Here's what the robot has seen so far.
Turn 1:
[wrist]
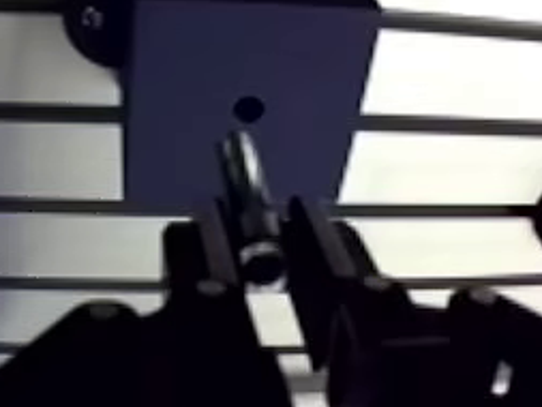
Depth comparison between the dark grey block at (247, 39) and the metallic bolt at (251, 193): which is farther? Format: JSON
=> {"estimate": "dark grey block"}
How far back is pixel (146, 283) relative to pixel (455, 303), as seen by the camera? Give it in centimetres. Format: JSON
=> {"estimate_cm": 25.9}
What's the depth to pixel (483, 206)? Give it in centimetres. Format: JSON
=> {"estimate_cm": 40.8}
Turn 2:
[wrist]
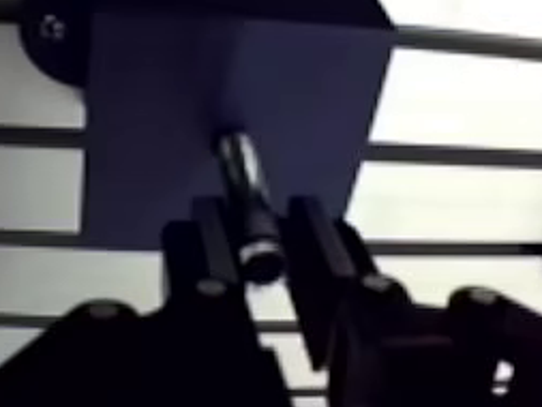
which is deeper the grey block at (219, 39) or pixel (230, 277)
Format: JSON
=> {"estimate": "grey block at (219, 39)"}
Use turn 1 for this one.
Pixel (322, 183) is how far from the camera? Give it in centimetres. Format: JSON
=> {"estimate_cm": 27.8}
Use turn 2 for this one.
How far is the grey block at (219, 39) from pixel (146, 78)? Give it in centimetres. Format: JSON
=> {"estimate_cm": 2.0}
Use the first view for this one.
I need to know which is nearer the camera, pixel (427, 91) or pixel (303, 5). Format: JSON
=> {"estimate": "pixel (303, 5)"}
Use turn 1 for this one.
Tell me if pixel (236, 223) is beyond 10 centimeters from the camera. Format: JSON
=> {"estimate": true}
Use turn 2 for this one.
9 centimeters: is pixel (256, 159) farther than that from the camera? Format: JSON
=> {"estimate": true}
